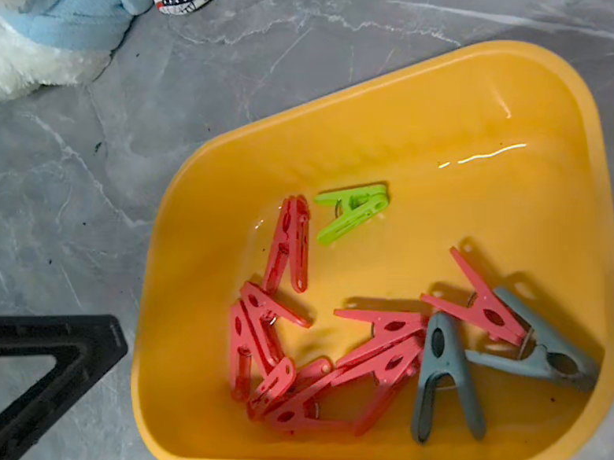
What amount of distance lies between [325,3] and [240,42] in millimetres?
79

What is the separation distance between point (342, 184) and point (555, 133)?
12.5 centimetres

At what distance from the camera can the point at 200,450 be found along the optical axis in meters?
0.264

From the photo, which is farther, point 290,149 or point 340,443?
point 290,149

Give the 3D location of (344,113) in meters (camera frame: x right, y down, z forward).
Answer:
(0.022, -0.055, 0.274)

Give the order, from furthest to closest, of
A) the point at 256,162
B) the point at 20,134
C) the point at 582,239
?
the point at 20,134 > the point at 256,162 > the point at 582,239

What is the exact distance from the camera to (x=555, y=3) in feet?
0.905

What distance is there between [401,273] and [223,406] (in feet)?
0.412

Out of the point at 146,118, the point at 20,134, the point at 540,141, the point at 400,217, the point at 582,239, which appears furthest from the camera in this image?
the point at 20,134

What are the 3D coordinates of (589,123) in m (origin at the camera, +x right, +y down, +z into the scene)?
(0.104, -0.037, 0.183)

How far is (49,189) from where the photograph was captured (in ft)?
1.776

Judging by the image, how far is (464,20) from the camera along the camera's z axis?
0.308 m

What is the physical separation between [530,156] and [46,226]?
1.452 ft

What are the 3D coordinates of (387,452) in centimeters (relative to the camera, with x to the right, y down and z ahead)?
(3.6, 8.9, 22.1)

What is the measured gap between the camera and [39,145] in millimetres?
582

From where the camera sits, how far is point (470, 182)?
271 millimetres

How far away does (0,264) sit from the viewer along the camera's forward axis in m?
0.558

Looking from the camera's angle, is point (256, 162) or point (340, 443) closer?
point (340, 443)

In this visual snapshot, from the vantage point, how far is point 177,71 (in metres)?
0.469

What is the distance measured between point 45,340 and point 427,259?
0.572 ft

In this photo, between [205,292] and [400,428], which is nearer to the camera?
[400,428]

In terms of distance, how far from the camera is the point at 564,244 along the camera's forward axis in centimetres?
23.3

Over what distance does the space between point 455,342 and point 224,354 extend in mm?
149
